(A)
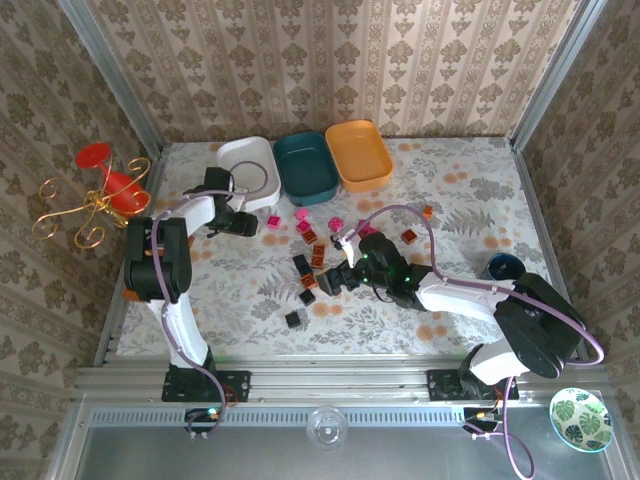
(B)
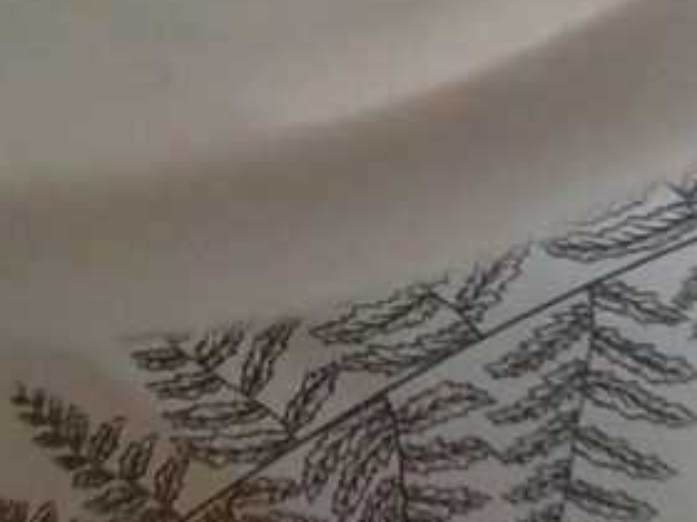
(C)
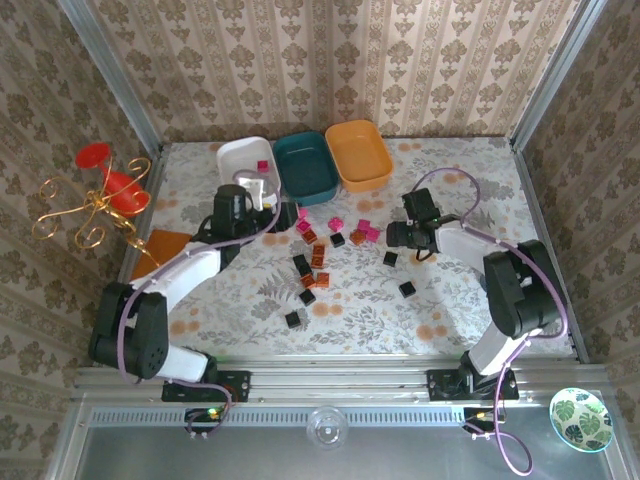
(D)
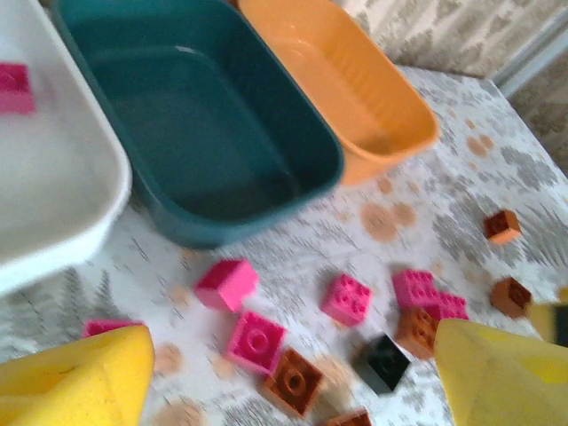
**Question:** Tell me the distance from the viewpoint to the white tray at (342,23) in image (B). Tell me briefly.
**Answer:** 9.5 centimeters or so.

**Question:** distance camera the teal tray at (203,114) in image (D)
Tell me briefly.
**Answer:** Looks like 33.5 centimeters.

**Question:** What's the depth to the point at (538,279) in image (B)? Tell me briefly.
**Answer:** 9.6 centimeters.

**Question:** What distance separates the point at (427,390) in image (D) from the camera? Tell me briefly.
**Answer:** 28.5 centimeters.

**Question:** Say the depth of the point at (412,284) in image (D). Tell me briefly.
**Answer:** Estimated at 31.3 centimeters.

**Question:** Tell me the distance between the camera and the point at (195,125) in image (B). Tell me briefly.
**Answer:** Its depth is about 9.7 centimeters.

